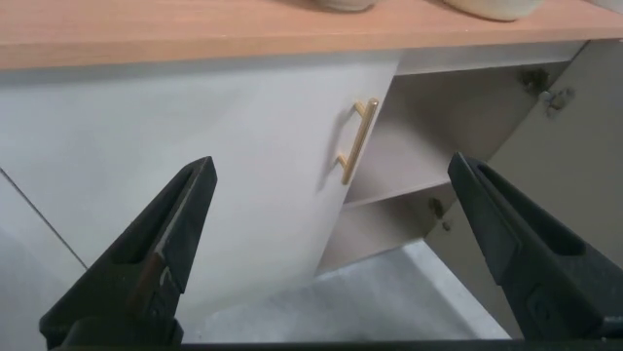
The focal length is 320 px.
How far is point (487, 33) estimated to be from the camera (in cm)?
36.6

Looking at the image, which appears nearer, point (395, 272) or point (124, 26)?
point (124, 26)

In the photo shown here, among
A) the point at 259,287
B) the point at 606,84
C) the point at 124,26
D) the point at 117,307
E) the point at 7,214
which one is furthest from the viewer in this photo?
the point at 259,287

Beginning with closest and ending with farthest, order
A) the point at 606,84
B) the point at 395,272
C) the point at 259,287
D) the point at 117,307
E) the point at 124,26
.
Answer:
the point at 117,307, the point at 124,26, the point at 606,84, the point at 259,287, the point at 395,272

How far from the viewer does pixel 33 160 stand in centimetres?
27.6

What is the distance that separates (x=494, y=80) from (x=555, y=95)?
12.3 cm

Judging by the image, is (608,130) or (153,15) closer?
(153,15)

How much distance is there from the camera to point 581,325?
65 mm

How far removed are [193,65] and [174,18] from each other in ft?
0.12

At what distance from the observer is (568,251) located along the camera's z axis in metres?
0.08

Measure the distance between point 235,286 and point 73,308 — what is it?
2.124 ft

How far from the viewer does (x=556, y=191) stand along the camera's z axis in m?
0.59

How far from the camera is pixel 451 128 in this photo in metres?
0.79

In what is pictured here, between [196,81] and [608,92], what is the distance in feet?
2.01

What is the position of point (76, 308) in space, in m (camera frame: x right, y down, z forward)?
(-0.049, 0.027, 0.065)

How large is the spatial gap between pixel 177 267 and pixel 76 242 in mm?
380

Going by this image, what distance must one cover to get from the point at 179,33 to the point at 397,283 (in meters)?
0.91

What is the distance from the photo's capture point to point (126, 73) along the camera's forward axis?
0.25 meters

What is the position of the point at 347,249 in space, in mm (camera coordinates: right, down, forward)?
(98, 189, 857)

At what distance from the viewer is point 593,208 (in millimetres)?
552

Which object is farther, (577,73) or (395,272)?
(395,272)

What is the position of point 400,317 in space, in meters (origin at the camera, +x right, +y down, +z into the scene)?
(0.255, 0.393, 0.896)

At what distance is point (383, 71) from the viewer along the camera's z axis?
1.203ft
